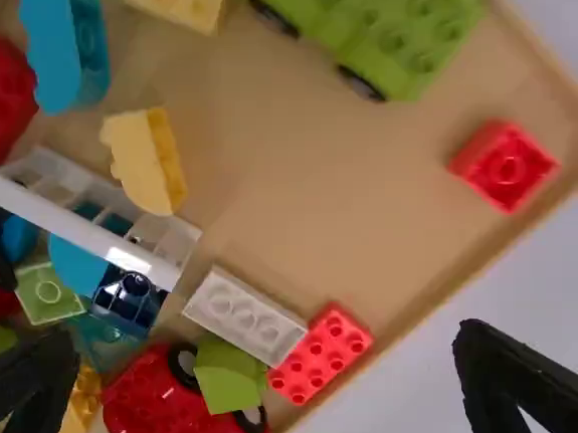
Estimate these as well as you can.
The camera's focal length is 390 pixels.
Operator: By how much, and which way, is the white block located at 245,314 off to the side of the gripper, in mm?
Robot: 11 millimeters left.
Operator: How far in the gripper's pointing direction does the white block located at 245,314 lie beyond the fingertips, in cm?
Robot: About 9.2 centimeters.
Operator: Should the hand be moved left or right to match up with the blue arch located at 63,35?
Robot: Left.
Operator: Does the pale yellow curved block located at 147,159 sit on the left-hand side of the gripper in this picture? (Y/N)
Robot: Y.
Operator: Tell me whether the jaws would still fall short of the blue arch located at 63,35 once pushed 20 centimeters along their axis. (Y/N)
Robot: N.
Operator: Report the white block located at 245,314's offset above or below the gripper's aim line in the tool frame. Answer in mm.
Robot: 75 millimeters down.
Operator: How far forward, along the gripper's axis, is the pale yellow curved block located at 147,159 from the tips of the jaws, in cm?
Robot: About 9.3 centimeters.
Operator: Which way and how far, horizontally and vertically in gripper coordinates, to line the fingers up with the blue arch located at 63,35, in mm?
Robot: 81 millimeters left, 63 millimeters up.
